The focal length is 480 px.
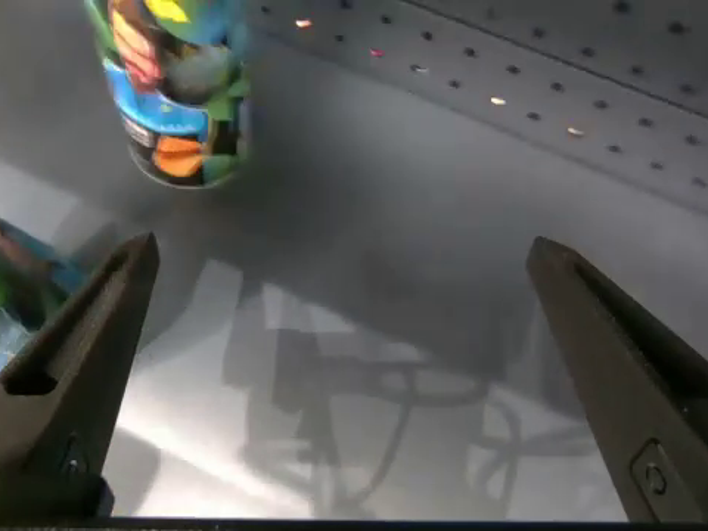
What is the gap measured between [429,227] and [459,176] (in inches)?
1.79

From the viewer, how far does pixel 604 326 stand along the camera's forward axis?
3.86 inches

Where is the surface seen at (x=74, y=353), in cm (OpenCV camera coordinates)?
(-5.2, 1.6, 8.5)

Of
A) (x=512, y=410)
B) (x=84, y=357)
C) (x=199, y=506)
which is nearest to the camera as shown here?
(x=84, y=357)

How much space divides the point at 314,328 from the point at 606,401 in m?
0.187

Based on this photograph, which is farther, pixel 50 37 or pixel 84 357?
pixel 50 37

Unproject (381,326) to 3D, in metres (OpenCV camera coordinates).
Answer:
(0.015, 0.035, 0.278)

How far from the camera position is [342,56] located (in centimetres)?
30.4

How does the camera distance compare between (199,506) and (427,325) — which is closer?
(199,506)

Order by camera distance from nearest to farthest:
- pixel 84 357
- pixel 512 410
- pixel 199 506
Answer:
1. pixel 84 357
2. pixel 199 506
3. pixel 512 410

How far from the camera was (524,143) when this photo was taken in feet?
1.049

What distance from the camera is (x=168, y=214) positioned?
0.916 ft

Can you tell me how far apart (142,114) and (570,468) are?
281 mm

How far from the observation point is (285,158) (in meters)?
0.306

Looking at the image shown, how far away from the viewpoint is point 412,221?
1.009ft

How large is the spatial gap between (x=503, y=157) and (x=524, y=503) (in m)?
0.208

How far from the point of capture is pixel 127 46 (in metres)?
0.181

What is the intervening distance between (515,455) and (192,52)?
0.248 m

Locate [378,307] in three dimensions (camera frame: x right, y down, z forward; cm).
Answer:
(1.3, 2.4, 28.2)

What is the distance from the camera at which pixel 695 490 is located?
7.4 centimetres

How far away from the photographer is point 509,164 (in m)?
0.332

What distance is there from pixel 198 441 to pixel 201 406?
1.7cm

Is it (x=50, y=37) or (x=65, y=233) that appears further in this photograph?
(x=50, y=37)
